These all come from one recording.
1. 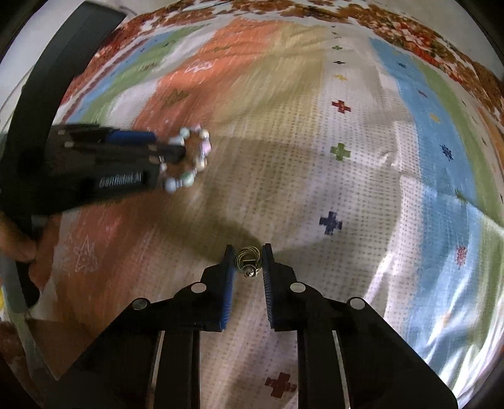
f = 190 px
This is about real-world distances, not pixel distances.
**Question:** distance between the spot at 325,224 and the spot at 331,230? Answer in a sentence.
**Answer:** The distance is about 0.6 centimetres.

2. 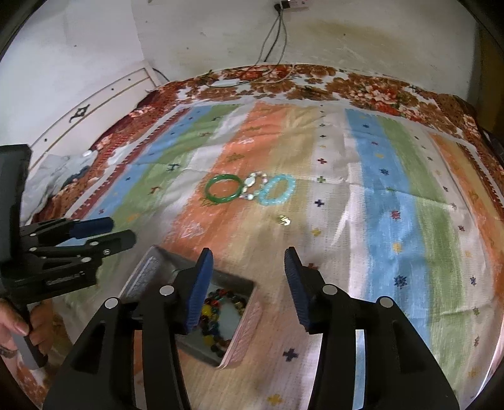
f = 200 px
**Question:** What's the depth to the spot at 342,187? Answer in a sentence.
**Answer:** It's roughly 32.1 centimetres from the lens.

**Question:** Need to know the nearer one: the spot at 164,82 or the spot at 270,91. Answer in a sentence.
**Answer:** That's the spot at 270,91.

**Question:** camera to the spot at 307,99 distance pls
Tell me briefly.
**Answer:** Maybe 62.6 centimetres.

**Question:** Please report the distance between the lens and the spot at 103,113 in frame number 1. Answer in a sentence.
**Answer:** I'd estimate 20.9 centimetres.

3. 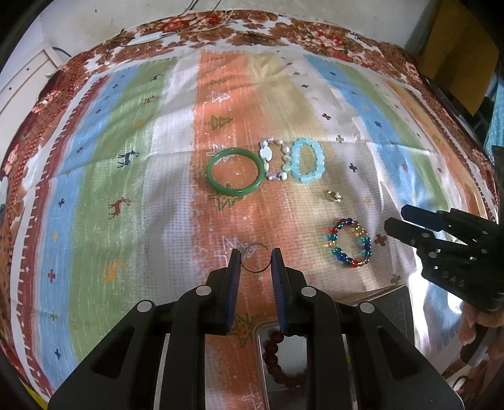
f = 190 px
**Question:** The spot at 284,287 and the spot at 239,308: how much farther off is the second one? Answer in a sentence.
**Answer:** The spot at 239,308 sits 9.1 centimetres further back.

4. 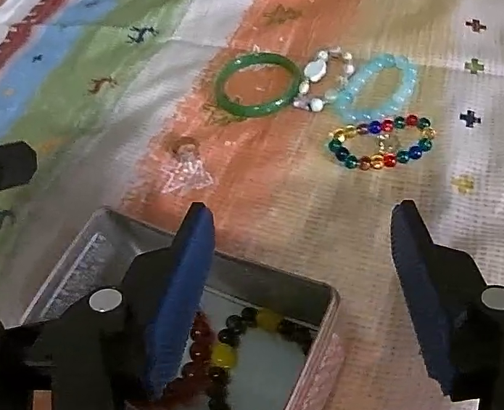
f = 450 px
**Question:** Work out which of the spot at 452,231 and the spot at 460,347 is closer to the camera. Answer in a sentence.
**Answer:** It looks like the spot at 460,347 is nearer.

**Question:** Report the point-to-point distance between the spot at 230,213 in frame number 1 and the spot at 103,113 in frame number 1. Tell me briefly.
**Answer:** 27.4 centimetres or so.

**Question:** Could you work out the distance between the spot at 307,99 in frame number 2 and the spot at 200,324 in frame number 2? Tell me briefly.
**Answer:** Just about 73.4 centimetres.

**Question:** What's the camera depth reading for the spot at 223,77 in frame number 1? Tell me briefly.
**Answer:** Maybe 19.4 centimetres.

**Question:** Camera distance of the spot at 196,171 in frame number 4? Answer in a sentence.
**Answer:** That's 32.8 centimetres.

